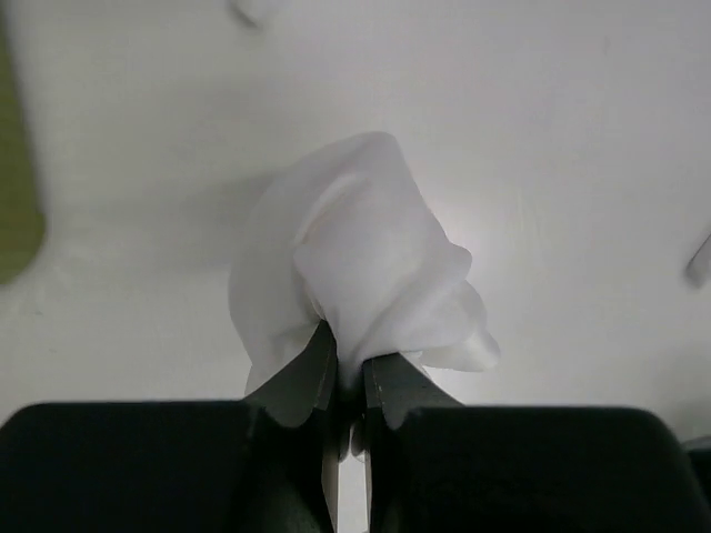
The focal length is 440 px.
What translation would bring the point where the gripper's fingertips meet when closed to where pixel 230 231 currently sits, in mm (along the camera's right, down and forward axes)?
(-108, -53, 225)

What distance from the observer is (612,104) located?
41.5 cm

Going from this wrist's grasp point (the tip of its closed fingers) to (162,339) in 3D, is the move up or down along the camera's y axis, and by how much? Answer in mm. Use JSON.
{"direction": "down", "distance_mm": 39}

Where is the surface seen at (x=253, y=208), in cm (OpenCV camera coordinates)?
(-9.0, -5.6, 37.6)

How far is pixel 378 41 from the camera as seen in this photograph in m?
0.382

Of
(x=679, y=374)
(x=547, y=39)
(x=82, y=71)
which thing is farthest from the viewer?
(x=679, y=374)

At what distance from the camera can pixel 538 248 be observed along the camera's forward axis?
0.413 metres

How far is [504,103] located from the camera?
401 mm

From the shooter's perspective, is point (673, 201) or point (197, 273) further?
point (673, 201)

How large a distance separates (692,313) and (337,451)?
0.490 m

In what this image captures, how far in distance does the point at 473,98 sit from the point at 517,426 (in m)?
0.413

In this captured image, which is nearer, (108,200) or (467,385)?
(108,200)

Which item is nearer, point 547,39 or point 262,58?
point 262,58

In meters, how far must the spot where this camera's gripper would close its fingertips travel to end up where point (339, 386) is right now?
0.049

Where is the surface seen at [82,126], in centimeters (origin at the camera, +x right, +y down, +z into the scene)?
(-22.6, -12.1, 35.4)

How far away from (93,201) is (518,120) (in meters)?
0.380

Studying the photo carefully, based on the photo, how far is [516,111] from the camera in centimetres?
40.3

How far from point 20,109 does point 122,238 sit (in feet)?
0.419

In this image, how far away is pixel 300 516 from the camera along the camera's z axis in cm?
6.3

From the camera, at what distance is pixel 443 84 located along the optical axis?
0.392 meters

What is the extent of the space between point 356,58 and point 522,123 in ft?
0.540

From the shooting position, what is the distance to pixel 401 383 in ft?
0.287

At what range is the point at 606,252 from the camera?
0.423 meters

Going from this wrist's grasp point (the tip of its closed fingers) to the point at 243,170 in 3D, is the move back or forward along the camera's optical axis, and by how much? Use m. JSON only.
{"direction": "forward", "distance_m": 0.223}

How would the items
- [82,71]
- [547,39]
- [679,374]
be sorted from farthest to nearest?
[679,374]
[547,39]
[82,71]

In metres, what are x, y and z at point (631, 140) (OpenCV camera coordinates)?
(0.267, -0.130, 0.420)

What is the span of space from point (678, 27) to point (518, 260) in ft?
0.912
